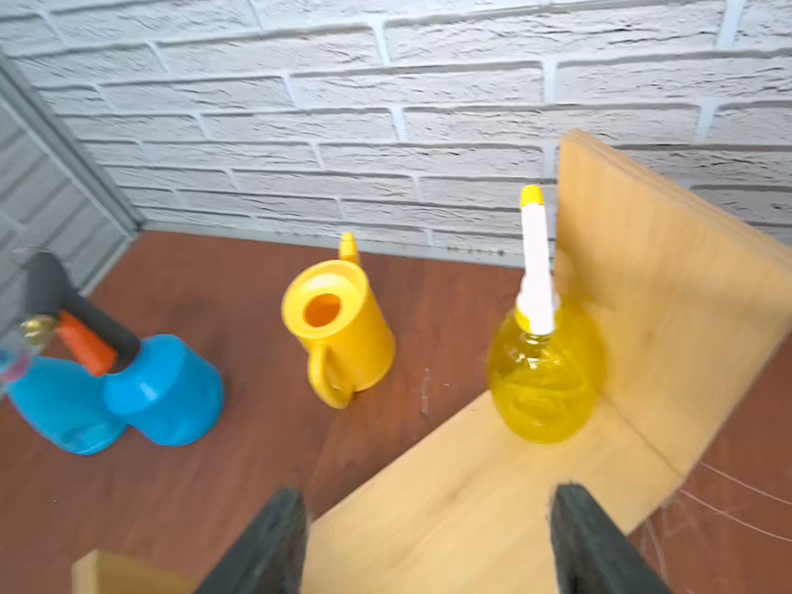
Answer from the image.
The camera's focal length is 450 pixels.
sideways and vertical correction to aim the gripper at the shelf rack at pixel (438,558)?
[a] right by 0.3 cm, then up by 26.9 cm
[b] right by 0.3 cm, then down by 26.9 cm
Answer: b
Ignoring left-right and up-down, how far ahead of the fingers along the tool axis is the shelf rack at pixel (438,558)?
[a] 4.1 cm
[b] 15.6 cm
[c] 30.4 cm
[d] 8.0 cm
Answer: b
